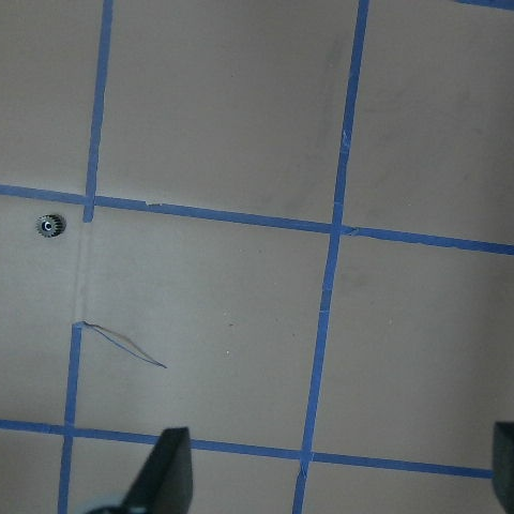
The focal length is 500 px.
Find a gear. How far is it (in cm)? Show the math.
Location: (50, 225)
Edges: (36, 225), (64, 225)
Size in pixels = 64 - 36 = 28 px
Real size ≈ 2.6 cm
Distance = focal length * real size / size in pixels = 500 * 2.6 / 28 = 46.4 cm
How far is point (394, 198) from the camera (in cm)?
50.1
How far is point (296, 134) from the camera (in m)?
0.492
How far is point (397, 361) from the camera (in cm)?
51.8
